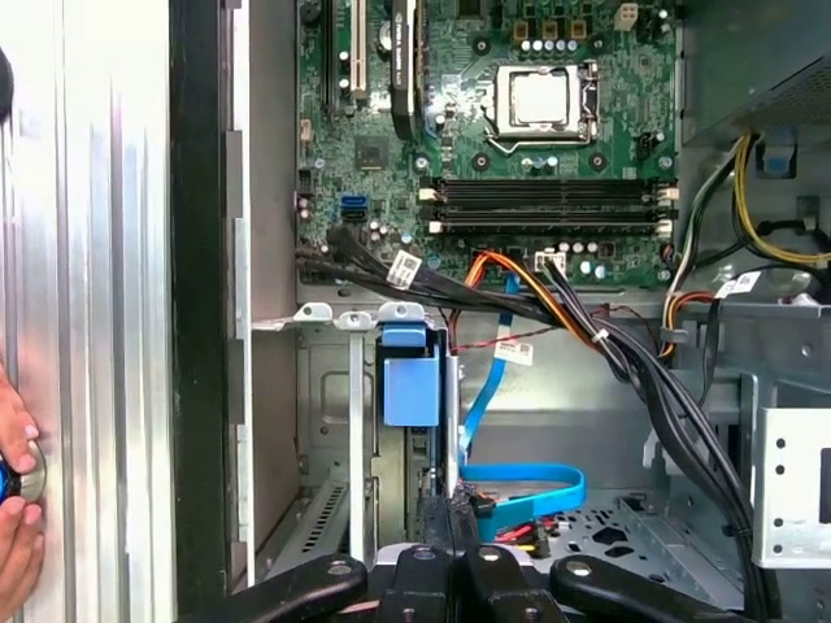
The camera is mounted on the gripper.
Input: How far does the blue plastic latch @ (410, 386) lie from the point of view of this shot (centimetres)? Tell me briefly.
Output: I'd say 19.8 cm.
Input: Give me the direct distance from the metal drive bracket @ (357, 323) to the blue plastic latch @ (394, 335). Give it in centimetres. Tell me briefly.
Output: 1.5 cm
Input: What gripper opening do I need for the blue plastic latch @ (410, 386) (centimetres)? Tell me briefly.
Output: Maybe 2.1 cm.
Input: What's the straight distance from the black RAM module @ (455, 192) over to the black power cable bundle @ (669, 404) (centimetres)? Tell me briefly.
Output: Around 17.4 cm, point to point.
